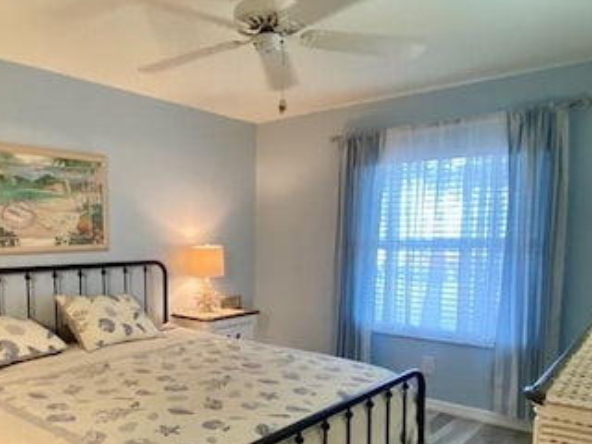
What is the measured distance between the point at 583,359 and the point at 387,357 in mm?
2795

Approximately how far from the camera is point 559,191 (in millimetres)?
3621

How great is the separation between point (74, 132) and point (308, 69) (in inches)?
65.6

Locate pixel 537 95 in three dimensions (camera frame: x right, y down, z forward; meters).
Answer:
(1.58, -0.81, 3.81)

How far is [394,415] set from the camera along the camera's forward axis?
2523 mm

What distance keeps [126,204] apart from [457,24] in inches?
96.4

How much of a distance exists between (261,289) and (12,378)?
3013mm

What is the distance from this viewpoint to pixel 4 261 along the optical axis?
2934mm

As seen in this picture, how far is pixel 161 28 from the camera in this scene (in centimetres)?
268

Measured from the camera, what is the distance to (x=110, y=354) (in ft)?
9.15

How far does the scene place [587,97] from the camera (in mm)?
3646

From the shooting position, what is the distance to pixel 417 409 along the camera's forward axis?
2.74 meters

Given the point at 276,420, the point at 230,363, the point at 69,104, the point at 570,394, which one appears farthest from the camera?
the point at 69,104

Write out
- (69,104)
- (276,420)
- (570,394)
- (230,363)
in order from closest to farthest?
(570,394), (276,420), (230,363), (69,104)

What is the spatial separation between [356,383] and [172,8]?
204 centimetres

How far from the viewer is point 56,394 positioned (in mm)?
2025

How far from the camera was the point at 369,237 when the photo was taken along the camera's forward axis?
4328mm

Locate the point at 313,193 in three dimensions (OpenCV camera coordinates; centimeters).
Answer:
(12, -23, 474)

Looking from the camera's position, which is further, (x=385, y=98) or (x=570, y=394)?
(x=385, y=98)

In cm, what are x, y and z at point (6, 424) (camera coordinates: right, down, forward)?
(-115, 80, 168)

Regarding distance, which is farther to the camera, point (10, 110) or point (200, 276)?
point (200, 276)

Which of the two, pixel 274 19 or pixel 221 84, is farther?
pixel 221 84

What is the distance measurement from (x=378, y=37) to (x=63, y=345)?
2535 millimetres
